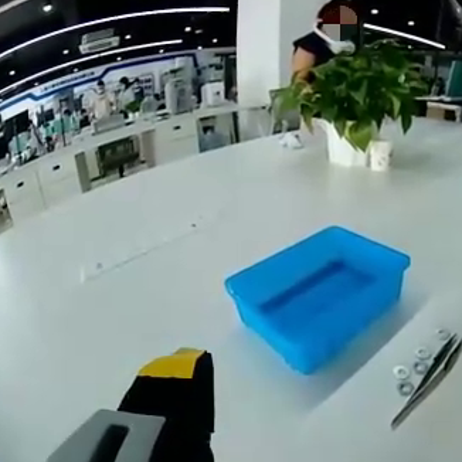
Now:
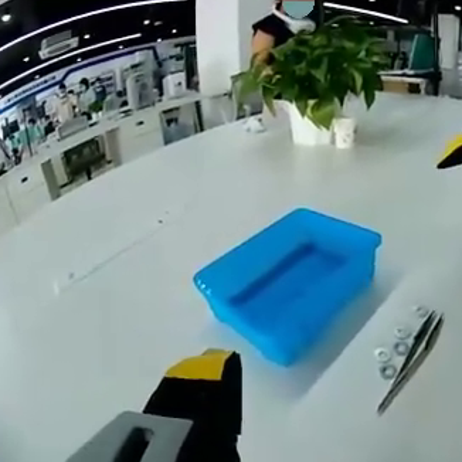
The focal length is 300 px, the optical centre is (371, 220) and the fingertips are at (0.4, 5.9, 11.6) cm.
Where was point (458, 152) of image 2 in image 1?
out of view
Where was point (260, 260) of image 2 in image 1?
[291, 271]
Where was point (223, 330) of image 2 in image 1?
[248, 335]
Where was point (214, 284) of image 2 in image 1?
[244, 290]
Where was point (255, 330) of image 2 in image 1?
[282, 338]
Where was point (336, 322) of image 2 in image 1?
[360, 337]
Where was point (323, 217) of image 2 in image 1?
[355, 236]
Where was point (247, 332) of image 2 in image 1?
[272, 338]
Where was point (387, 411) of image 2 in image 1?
[401, 426]
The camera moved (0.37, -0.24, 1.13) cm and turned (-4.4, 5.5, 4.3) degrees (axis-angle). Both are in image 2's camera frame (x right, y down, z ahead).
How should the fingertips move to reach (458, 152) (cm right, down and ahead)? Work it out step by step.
Same point in image 1: out of view, so can't triangulate
Estimated depth ≈ 29.1 cm
Right of the camera ≈ 8.9 cm
Down from the camera ≈ -7.0 cm
Offset = (right, down, depth) - fingertips = (8.9, -7.0, 29.1) - (0.4, 5.9, 11.6) = (8.5, -12.9, 17.5) cm
Would the fingertips close on that exact spot? no
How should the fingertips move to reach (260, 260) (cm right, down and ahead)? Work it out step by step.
Same point in image 1: (291, 271)
Lens distortion: small
With the camera's turn undone = (291, 271) rotated by (4.4, -5.5, -4.3) degrees = (264, 256)
Parallax in x = 264 - 260 = 4 px, too small to triangulate
Estimated depth ≈ 32.1 cm
Right of the camera ≈ -12.6 cm
Down from the camera ≈ 4.4 cm
Offset = (right, down, depth) - fingertips = (-12.6, 4.4, 32.1) - (0.4, 5.9, 11.6) = (-13.0, -1.5, 20.5) cm
Would the fingertips close on that exact spot? no
